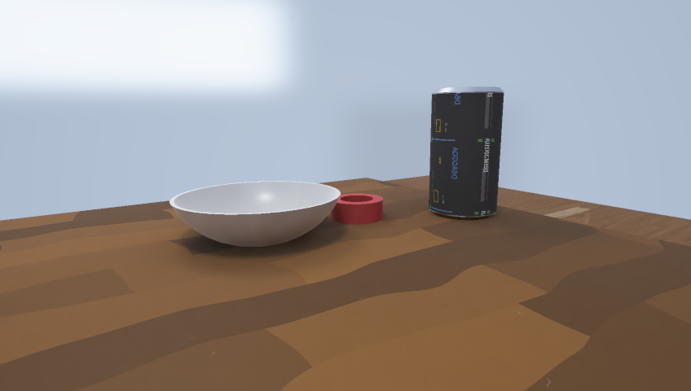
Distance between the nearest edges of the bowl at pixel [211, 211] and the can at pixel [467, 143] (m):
0.101
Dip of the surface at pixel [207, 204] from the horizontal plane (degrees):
53
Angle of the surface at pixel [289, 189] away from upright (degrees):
29
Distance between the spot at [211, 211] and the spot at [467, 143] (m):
0.237
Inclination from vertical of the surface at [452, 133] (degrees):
0
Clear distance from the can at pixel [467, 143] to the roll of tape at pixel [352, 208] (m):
0.049
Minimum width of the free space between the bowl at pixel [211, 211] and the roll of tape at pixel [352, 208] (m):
0.013
